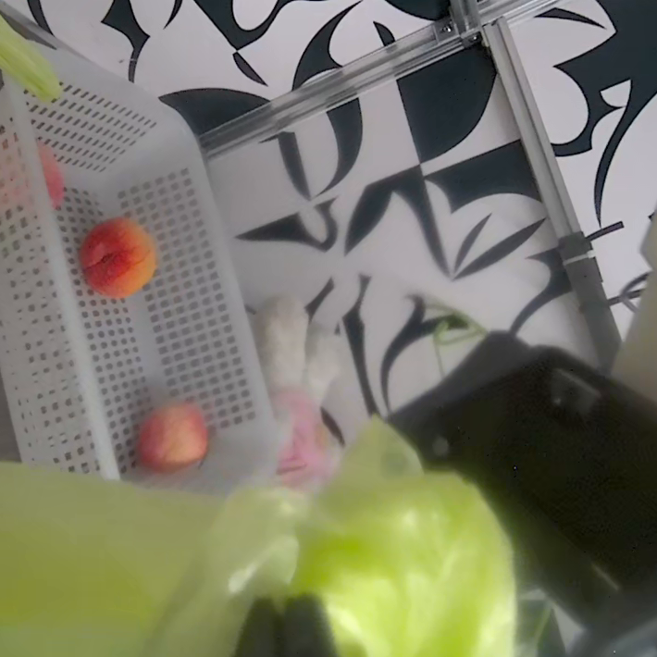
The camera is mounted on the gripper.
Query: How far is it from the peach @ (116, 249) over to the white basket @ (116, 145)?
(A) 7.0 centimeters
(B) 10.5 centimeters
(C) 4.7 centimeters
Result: (B)
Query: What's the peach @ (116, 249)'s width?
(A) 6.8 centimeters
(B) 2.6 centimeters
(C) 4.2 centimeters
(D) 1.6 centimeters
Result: (A)
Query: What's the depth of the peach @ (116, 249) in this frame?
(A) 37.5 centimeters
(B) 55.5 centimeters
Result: (B)
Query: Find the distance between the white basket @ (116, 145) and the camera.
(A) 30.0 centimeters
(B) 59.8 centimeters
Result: (B)
